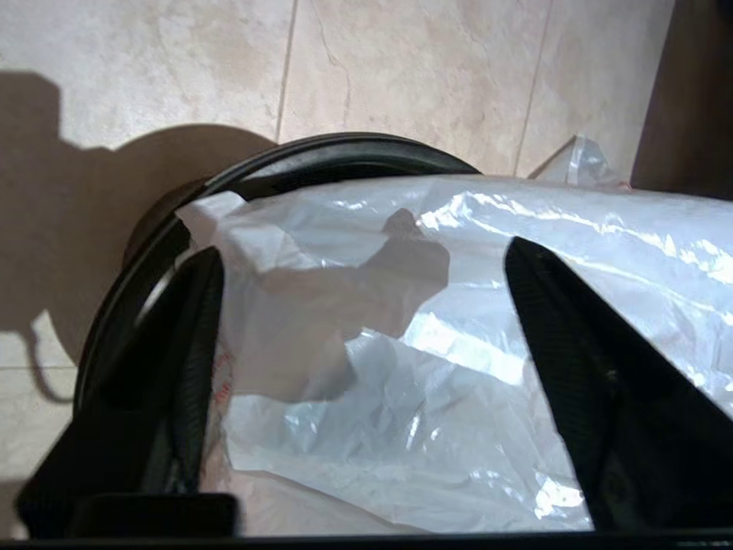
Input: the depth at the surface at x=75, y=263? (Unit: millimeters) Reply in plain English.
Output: From where the picture was taken, the surface at x=75, y=263 is about 404 mm away.
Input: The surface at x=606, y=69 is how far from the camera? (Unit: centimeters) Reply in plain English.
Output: The range from the camera to the surface at x=606, y=69 is 62 cm.
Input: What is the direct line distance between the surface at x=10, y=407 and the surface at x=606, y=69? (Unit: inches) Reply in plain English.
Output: Measured in 3D, the distance from the surface at x=10, y=407 to the surface at x=606, y=69 is 29 in.
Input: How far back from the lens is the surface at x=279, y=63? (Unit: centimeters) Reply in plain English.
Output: In this image, the depth of the surface at x=279, y=63 is roughly 45 cm.
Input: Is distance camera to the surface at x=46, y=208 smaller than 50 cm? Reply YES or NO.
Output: YES
